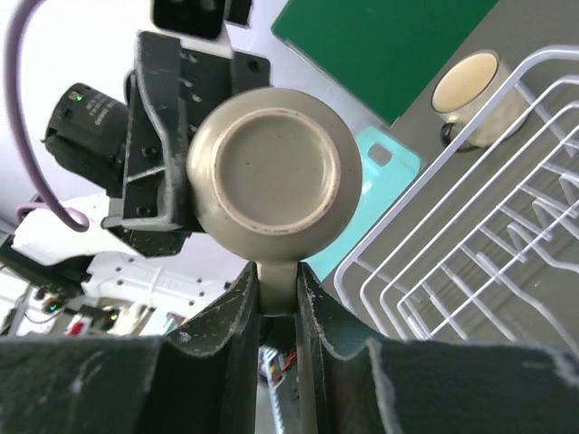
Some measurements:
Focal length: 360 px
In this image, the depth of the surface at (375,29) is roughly 604 millimetres.
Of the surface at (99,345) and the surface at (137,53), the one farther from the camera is the surface at (137,53).
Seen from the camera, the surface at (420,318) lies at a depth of 420 millimetres.
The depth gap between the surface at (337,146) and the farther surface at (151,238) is 192 millimetres.
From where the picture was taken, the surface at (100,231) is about 348 millimetres away.
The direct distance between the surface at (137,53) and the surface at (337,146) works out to 119 millimetres.
